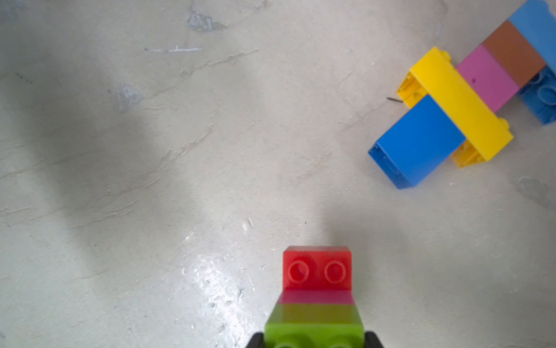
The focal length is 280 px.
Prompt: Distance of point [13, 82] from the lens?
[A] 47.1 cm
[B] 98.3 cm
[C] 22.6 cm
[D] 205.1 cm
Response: C

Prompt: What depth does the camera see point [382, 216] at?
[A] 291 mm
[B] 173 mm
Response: B

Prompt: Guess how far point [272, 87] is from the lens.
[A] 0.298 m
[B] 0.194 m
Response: B

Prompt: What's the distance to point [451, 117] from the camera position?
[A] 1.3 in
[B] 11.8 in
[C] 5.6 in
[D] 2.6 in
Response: C

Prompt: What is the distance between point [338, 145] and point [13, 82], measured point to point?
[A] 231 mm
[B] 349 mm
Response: A

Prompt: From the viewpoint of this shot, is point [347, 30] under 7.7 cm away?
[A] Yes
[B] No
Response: B

